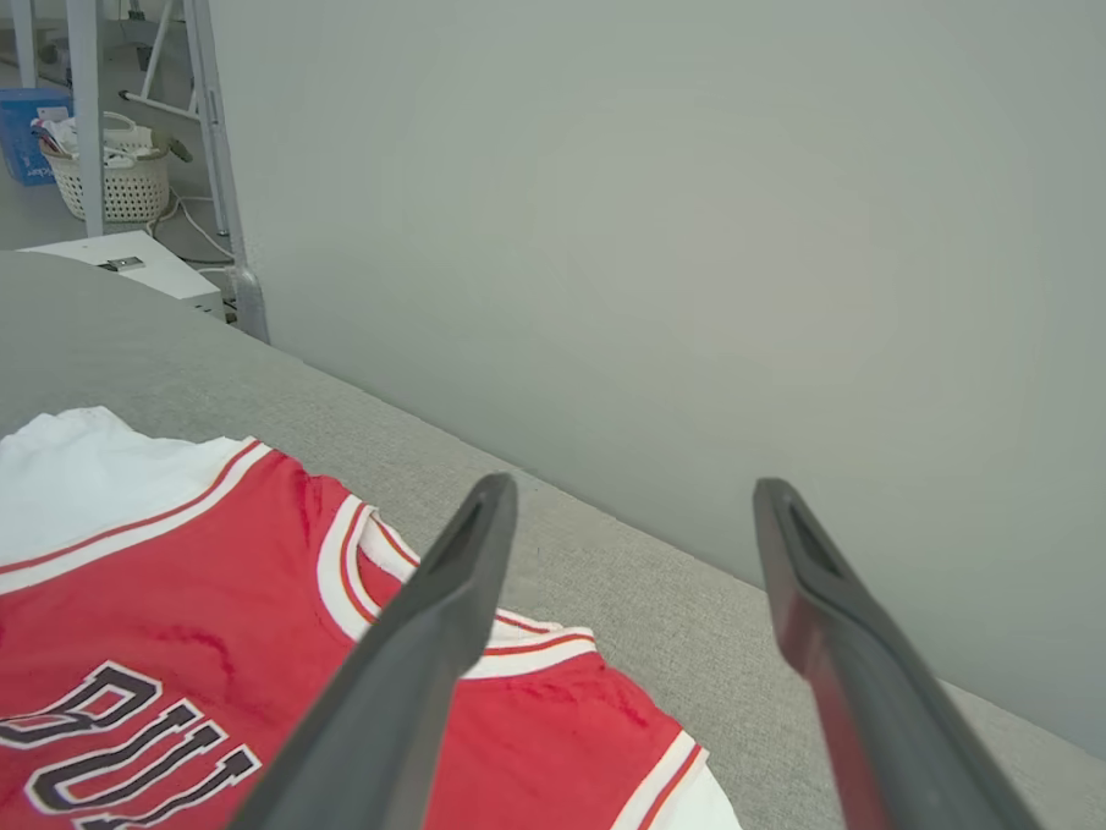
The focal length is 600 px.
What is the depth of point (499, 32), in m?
0.473
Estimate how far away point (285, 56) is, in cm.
59.1
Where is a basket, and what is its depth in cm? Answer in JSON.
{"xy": [135, 185], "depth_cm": 127.5}
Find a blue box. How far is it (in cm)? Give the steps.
Position in the image: (21, 105)
Edges: (29, 88), (29, 185)
Span in pixels = 185 - 88 = 97 px
Real span: about 21.7 cm
Distance = focal length * real span / span in pixels = 600 * 21.7 / 97 = 134.2 cm
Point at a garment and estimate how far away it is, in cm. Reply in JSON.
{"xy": [168, 576], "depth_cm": 28.3}
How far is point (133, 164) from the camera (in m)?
1.253
